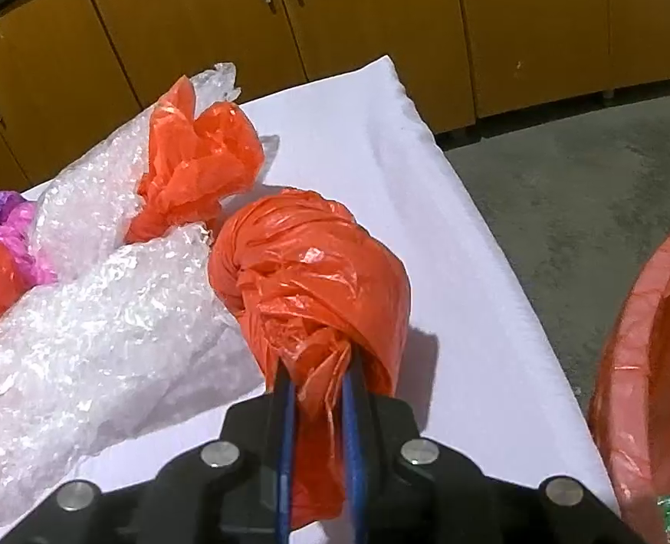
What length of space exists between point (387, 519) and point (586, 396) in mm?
725

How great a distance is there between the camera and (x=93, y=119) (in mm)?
954

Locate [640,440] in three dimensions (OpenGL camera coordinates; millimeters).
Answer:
(104, -59, -128)

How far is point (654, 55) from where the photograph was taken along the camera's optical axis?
3.249 ft

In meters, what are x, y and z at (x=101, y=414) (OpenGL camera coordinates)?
(-0.096, -0.061, -0.172)

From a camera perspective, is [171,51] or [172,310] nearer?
[172,310]

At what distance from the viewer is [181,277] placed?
0.181 meters

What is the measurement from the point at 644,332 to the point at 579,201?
892 millimetres

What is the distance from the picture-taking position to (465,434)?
5.85 inches

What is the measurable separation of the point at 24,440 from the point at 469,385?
0.187 meters

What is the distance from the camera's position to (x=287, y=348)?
4.18 inches

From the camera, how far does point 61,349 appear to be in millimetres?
167

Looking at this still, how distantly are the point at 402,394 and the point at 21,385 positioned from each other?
0.521ft

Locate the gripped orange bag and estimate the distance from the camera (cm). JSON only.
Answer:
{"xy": [313, 285], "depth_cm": 11.4}

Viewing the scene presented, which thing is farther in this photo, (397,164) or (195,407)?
(397,164)

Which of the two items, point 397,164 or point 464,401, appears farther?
point 397,164

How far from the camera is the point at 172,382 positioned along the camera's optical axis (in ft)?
0.592

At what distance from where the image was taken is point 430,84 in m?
1.021
